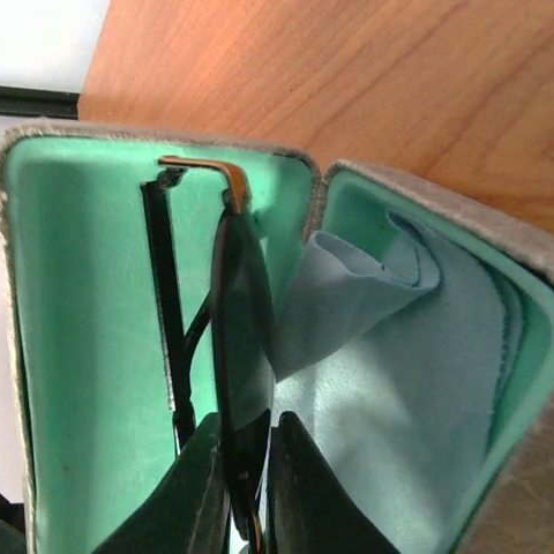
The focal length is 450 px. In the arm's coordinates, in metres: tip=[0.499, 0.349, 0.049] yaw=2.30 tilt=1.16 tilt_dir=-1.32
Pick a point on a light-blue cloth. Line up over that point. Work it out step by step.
Light-blue cloth: at (396, 349)
Where the gripper would land: (339, 411)
Offset right in the picture ~ 0.016 m
Offset up in the picture ~ 0.018 m
Picture right, in the arm's axes = (cos(yaw), sin(yaw)) = (cos(2.30), sin(2.30)) = (-0.666, 0.746)
Picture up, in the arm's axes = (-sin(yaw), cos(yaw)) = (-0.746, -0.666)
Move = offset right * picture right + offset up * picture up = 0.016 * (-0.666, 0.746) + 0.018 * (-0.746, -0.666) = (-0.024, 0.000) m
New position = tip + move = (0.499, 0.349) + (-0.024, 0.000) = (0.475, 0.349) m
Length of the move = sqrt((-0.024)**2 + 0.000**2) = 0.024 m
Lined up to begin with (within 0.02 m)? 0.024 >= 0.02, so no
